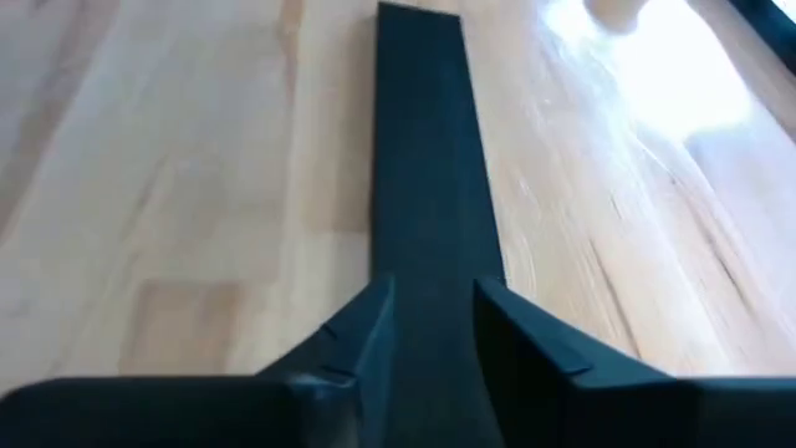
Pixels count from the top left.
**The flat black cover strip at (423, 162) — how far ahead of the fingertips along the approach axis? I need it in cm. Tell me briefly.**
8.3 cm from the fingertips.

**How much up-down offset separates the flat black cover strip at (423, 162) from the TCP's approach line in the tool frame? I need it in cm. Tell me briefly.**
Estimate: 1.8 cm up.

